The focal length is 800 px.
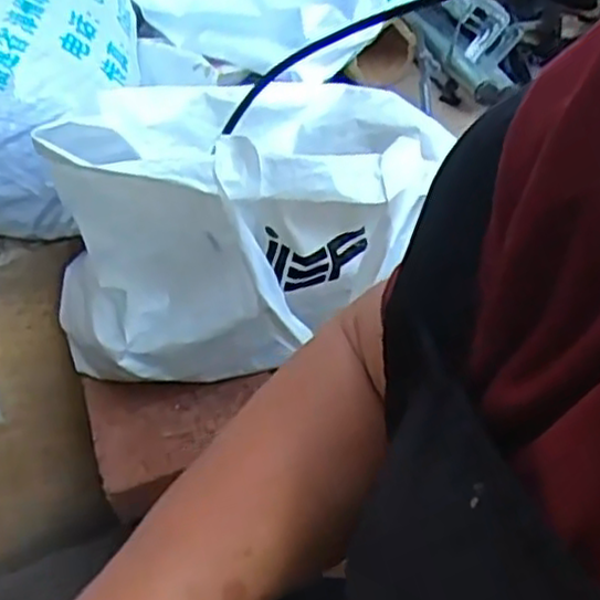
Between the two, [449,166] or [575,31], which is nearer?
[449,166]

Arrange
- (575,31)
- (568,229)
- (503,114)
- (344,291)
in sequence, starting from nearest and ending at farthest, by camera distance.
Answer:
1. (568,229)
2. (503,114)
3. (344,291)
4. (575,31)

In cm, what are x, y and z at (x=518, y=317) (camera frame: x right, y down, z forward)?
(6.4, 0.5, 23.5)

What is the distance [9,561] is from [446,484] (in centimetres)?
82.9

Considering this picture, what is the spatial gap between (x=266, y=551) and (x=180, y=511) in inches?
1.50

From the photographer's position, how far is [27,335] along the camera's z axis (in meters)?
0.745

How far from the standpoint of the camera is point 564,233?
0.220m

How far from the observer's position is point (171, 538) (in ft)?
1.048

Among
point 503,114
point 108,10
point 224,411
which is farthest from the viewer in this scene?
point 108,10

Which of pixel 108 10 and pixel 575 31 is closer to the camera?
pixel 108 10

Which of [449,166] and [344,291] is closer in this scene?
[449,166]

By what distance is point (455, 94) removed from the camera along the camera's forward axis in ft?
2.829

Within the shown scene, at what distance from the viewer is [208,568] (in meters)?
0.316

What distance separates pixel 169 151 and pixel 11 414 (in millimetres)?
364

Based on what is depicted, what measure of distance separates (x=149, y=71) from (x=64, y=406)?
1.125ft

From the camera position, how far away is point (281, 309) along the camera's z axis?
1.630ft

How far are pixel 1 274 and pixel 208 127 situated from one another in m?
0.238

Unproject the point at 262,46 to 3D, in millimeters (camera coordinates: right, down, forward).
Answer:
(-38, -253, 787)

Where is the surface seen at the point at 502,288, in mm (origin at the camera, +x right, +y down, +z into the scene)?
(60, -3, 238)

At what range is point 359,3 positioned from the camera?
717 millimetres

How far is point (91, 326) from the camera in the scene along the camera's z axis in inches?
23.80

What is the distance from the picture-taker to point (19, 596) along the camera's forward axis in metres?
0.955

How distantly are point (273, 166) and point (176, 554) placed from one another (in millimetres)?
234
